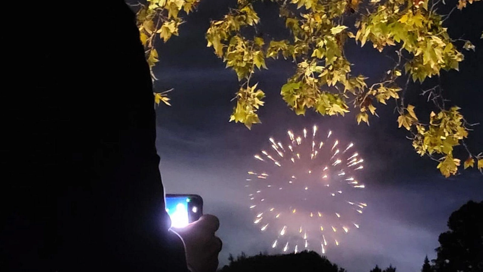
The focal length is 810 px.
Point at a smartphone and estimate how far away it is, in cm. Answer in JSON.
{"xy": [183, 209], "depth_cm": 162.2}
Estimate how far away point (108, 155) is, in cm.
102.7
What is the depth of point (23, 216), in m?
0.993
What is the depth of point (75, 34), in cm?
103.1
